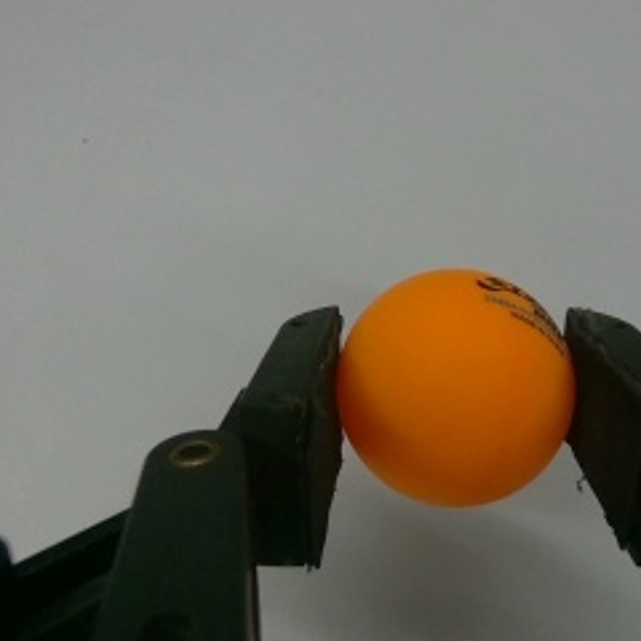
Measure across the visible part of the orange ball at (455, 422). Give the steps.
Real size ≈ 3.4 cm
Opposite edges: (455, 271), (455, 506)
Apparent size = 506 − 271 = 235 px
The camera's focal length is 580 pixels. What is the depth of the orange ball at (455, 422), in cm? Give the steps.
Depth = focal length × real size / apparent size = 580 × 3.4 / 235 = 8.4 cm
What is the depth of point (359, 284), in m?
0.180
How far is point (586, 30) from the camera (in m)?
0.254
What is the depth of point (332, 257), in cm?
18.5
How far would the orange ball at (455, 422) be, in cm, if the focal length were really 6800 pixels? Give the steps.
Depth = focal length × real size / apparent size = 6800 × 3.4 / 235 = 98.4 cm
